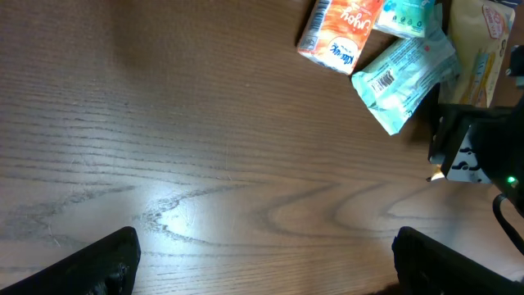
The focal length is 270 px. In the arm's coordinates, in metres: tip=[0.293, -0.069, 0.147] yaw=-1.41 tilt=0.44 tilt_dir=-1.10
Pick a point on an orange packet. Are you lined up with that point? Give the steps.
Orange packet: at (342, 19)
Spot straight below the gripper: (189, 133)
Error right in the picture ≈ 0.126 m
Error up in the picture ≈ 0.093 m
Picture right, in the arm's axes = (cos(yaw), sin(yaw)) = (cos(-1.41), sin(-1.41)) = (0.160, -0.987)
Picture up, in the arm's axes = (-sin(yaw), cos(yaw)) = (0.987, 0.160)
Move = error right * picture right + error up * picture up = 0.126 * (0.160, -0.987) + 0.093 * (0.987, 0.160) = (0.112, -0.109) m
New position = tip + move = (0.293, -0.069) + (0.112, -0.109) = (0.405, -0.178) m
Distance to move = sqrt(0.112^2 + (-0.109)^2) = 0.156 m
Lined up (within 0.02 m)? 0.156 >= 0.02, so no
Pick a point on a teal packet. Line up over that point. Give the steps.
Teal packet: at (417, 64)
Spot straight below the gripper: (189, 133)
Error right in the picture ≈ 0.224 m
Error up in the picture ≈ 0.058 m
Picture right, in the arm's axes = (cos(yaw), sin(yaw)) = (cos(-1.41), sin(-1.41)) = (0.160, -0.987)
Picture up, in the arm's axes = (-sin(yaw), cos(yaw)) = (0.987, 0.160)
Move = error right * picture right + error up * picture up = 0.224 * (0.160, -0.987) + 0.058 * (0.987, 0.160) = (0.093, -0.212) m
New position = tip + move = (0.293, -0.069) + (0.093, -0.212) = (0.386, -0.281) m
Distance to move = sqrt(0.093^2 + (-0.212)^2) = 0.232 m
Lined up to begin with (within 0.02 m)? 0.232 >= 0.02, so no
